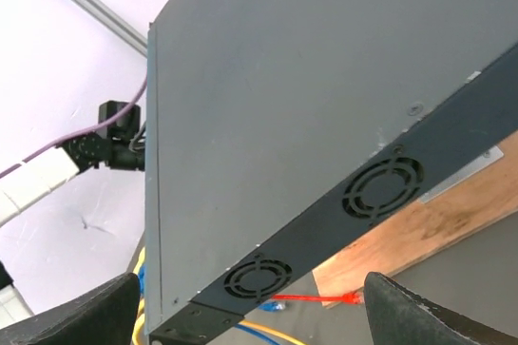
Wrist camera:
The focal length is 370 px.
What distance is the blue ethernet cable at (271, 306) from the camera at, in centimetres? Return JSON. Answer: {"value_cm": 55.9}
